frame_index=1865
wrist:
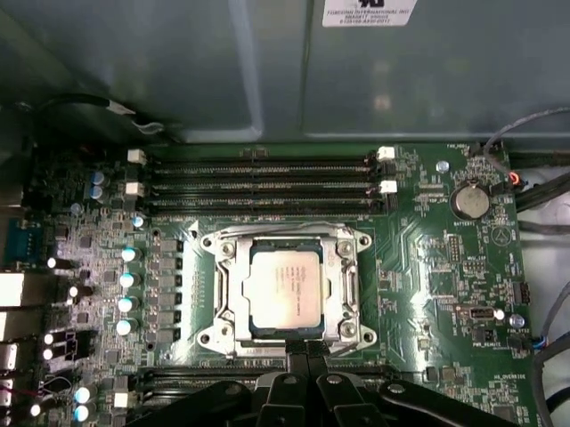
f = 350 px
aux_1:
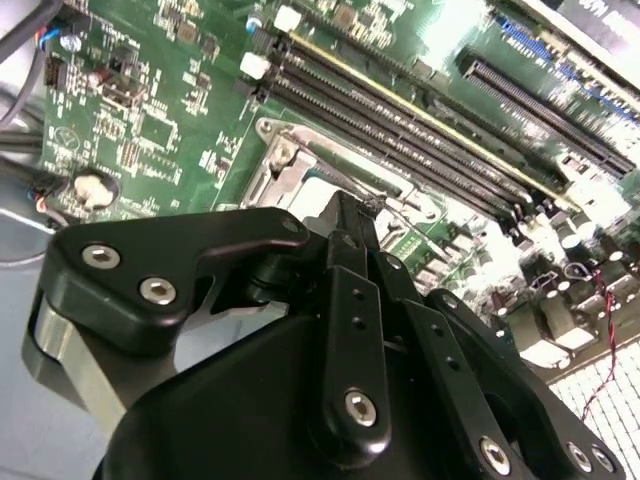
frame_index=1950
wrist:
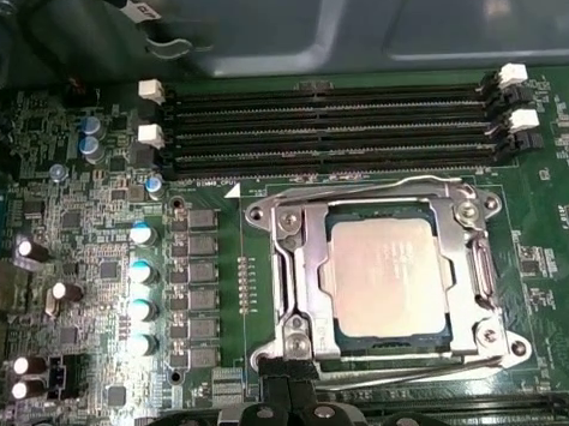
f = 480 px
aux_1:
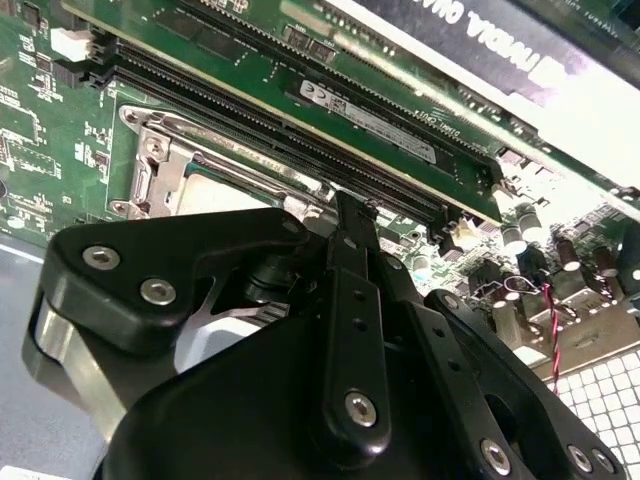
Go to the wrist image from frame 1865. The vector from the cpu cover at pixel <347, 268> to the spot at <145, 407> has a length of 136 millimetres.
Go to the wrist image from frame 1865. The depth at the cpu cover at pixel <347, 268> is 205 millimetres.
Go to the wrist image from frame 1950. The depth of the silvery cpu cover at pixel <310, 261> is 180 millimetres.
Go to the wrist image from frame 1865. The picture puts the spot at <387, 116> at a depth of 195 millimetres.
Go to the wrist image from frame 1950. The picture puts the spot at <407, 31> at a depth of 188 millimetres.
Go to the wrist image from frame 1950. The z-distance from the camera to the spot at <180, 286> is 181 millimetres.
